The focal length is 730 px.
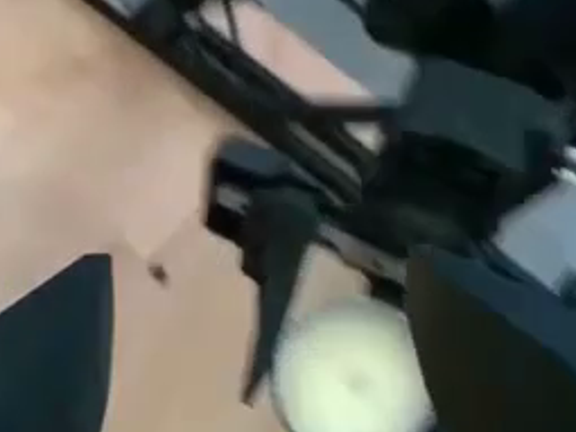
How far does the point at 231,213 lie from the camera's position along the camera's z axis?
1.125 ft

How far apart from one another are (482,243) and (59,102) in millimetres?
456

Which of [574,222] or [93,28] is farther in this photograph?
[574,222]

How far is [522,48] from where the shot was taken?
32.8 centimetres

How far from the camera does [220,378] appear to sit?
605 mm

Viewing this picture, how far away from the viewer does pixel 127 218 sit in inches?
24.79

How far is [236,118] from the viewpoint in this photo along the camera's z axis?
76.0 centimetres

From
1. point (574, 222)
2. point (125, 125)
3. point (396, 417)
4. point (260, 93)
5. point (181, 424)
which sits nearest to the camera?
point (396, 417)

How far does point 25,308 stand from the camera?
8.3 centimetres

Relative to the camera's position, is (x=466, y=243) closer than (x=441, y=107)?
No

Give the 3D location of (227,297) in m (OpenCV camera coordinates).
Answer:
(-0.055, 0.070, 0.647)

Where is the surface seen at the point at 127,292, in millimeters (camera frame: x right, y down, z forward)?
(-132, 63, 594)

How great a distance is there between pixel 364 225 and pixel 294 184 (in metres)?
0.034

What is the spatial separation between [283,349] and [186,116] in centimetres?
47.5

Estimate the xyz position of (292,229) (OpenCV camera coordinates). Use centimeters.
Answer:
(0.1, 0.5, 30.0)

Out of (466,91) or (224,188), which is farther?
(224,188)

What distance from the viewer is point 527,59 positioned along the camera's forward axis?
1.076 ft

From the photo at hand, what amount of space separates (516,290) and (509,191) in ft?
0.694

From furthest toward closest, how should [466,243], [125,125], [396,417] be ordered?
[125,125], [466,243], [396,417]

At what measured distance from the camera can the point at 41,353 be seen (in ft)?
0.236

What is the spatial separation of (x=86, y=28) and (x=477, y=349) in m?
0.689

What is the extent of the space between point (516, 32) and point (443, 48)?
5.4 centimetres

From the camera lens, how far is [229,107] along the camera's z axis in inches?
29.74
